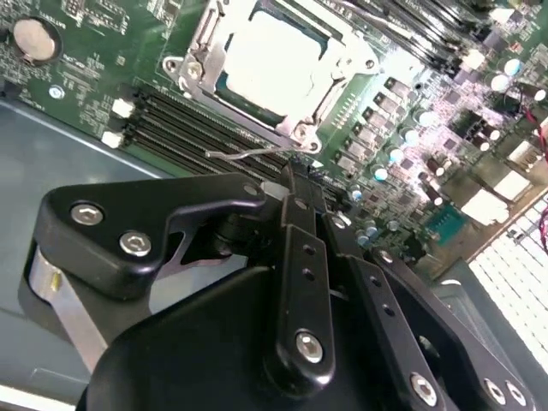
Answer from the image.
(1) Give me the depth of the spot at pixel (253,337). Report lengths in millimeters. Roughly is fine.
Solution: I'd say 68 mm.
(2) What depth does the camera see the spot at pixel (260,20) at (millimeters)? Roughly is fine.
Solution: Looks like 168 mm.
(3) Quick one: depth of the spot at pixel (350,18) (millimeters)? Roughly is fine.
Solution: The depth is 174 mm.
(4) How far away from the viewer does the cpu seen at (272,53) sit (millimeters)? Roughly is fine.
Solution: 176 mm.
